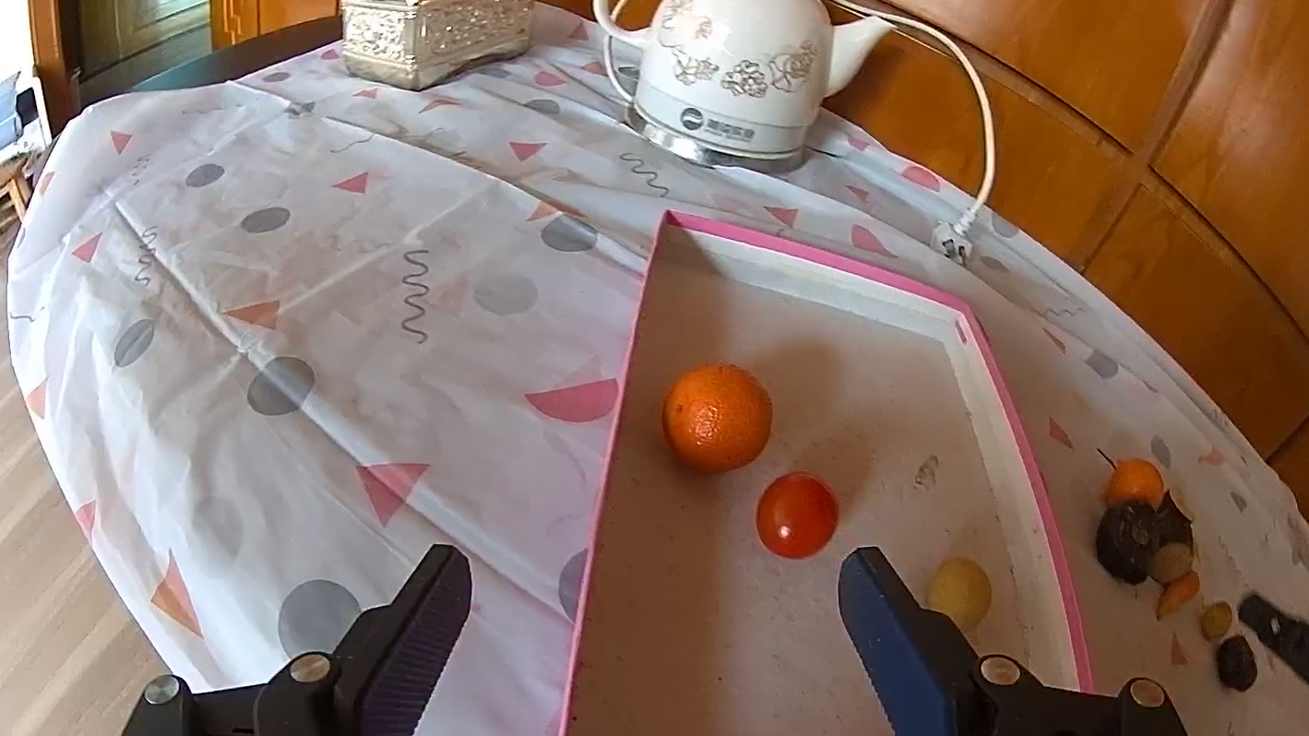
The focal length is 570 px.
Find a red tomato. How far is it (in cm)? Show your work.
Position in the image: (796, 515)
Edges: (765, 547), (827, 485)
Size in the image = sqrt((827 - 765)^2 + (547 - 485)^2) = 88 px
Actual size: about 2.9 cm
Depth = focal length * actual size / size in the image = 570 * 2.9 / 88 = 18.8 cm
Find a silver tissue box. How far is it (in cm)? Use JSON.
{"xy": [436, 22], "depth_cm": 38.5}
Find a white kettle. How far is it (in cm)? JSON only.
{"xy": [731, 59], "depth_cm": 34.3}
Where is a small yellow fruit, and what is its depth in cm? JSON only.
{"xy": [959, 589], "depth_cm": 17.5}
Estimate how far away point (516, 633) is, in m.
0.157
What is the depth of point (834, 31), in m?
0.357
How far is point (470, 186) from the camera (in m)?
0.310
